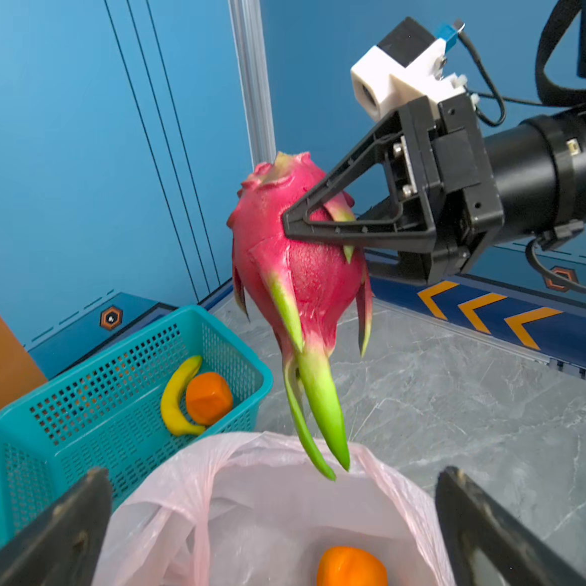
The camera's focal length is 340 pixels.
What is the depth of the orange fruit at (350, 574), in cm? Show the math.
Physical span ~ 6.8 cm
Edges: (317, 574), (386, 574)
Span in the image = 386 - 317 = 69 px
Depth = focal length * physical span / span in the image = 340 * 6.8 / 69 = 33.5 cm
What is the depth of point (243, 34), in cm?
67.1
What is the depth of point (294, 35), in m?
0.641
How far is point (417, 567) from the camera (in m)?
0.295
